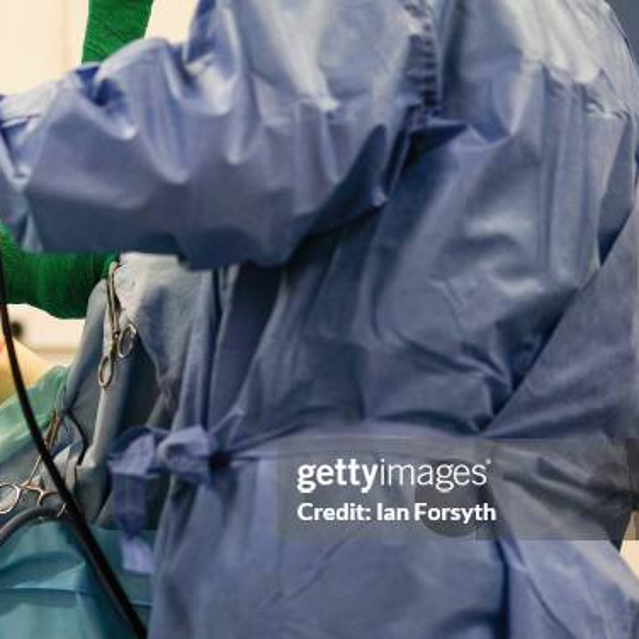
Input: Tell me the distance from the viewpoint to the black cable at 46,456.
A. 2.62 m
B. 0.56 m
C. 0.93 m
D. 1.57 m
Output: D. 1.57 m
